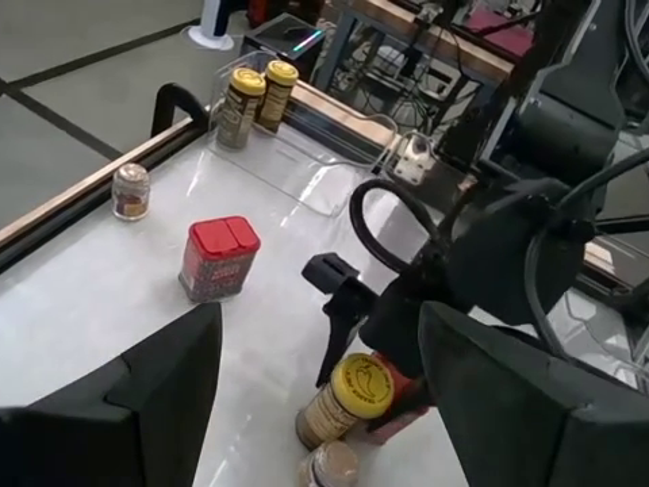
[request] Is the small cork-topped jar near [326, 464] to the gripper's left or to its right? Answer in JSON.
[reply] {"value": "right"}
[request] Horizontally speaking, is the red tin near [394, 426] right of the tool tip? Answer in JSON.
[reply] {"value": true}
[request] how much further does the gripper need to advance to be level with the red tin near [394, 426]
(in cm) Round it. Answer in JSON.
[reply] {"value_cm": 21}
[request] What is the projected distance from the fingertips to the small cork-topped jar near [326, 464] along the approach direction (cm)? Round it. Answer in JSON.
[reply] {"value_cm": 17}
